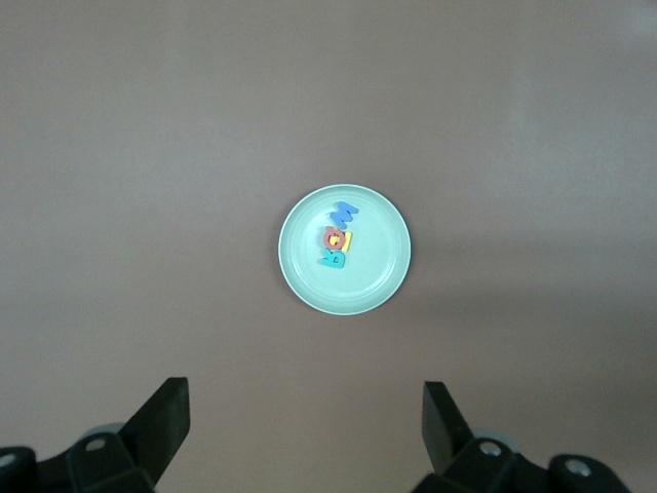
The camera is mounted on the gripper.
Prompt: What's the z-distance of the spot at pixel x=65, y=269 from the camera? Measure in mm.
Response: Approx. 637 mm

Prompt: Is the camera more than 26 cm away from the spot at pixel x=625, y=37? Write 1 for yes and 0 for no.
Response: 1

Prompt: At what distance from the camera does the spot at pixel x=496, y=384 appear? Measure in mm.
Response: Approx. 649 mm

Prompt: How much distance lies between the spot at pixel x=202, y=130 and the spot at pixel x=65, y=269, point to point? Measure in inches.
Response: Approx. 13 in

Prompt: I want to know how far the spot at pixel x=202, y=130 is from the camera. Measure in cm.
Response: Approx. 61 cm

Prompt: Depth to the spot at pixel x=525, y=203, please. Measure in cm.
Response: Approx. 61 cm

